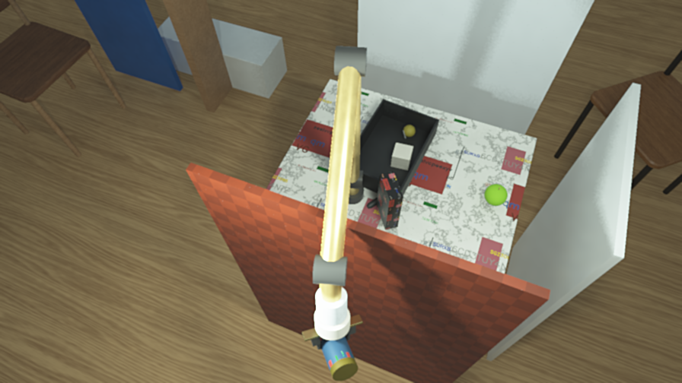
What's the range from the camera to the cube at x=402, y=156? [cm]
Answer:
141 cm.
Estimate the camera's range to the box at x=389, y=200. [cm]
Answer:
120 cm.
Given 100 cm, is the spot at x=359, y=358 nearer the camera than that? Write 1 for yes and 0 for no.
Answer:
0
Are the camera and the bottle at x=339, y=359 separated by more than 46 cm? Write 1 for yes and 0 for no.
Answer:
1
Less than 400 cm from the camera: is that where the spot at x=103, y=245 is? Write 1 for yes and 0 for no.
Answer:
1
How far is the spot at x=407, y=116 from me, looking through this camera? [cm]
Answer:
152 cm.
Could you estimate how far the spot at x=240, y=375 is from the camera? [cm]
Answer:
187 cm.
